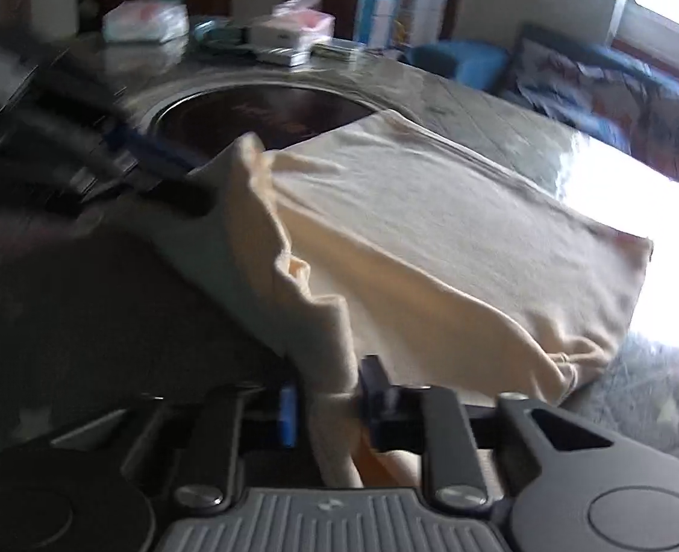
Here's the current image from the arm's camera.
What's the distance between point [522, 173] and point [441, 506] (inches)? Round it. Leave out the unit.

15

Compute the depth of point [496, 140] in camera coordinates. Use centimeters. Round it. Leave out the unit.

45

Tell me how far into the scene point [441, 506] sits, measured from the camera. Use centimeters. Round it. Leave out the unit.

6

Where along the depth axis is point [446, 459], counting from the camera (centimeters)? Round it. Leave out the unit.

7

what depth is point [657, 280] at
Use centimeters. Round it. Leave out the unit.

29

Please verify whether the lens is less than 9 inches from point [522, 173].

no

